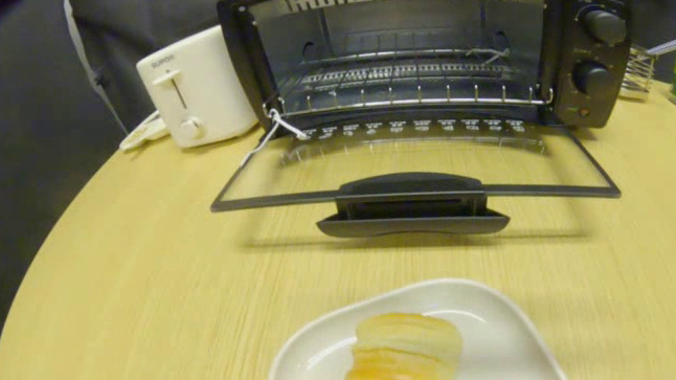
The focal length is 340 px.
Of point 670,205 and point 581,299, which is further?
point 670,205

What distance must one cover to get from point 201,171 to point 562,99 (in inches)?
14.27

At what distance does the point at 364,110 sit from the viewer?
26.2 centimetres

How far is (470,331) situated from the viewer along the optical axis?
0.142 m

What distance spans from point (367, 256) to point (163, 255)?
0.569ft

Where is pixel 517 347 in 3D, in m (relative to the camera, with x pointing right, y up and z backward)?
(0.086, -0.084, -0.127)

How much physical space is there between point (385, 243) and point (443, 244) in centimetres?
3.6

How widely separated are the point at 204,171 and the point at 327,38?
278 millimetres

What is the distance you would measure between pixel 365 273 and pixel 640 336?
0.552 feet

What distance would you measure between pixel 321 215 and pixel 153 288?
147 mm

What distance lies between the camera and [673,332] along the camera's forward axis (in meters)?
0.099

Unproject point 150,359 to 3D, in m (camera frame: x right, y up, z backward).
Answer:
(-0.132, -0.113, -0.169)

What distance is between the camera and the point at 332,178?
275 mm

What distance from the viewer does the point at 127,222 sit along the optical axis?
1.047 feet

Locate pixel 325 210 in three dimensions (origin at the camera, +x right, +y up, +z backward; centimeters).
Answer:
(-0.9, -1.7, -24.6)

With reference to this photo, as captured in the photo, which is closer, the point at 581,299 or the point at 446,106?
the point at 581,299

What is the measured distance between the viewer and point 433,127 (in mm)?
269

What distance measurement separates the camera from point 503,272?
6.62 inches

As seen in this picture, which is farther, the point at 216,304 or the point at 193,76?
the point at 193,76

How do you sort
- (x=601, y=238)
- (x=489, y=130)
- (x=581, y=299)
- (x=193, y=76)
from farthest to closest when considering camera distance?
(x=193, y=76)
(x=489, y=130)
(x=601, y=238)
(x=581, y=299)

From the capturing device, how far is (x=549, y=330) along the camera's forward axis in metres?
0.130

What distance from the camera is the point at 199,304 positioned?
0.198 metres

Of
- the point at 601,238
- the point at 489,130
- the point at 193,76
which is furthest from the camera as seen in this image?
the point at 193,76
